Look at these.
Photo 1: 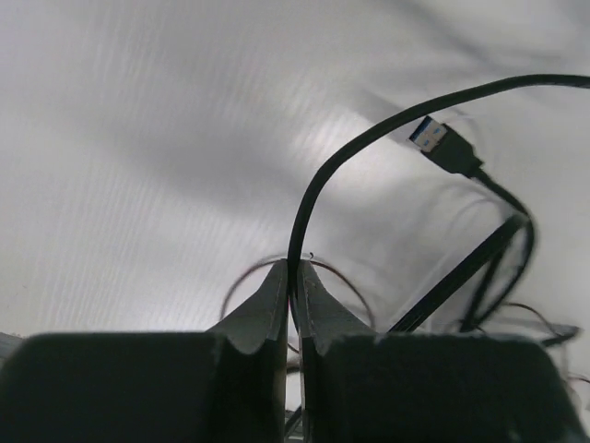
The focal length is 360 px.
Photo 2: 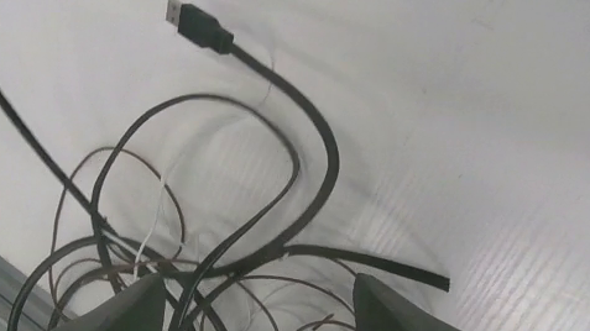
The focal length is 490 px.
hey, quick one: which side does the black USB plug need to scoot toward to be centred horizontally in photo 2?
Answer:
right
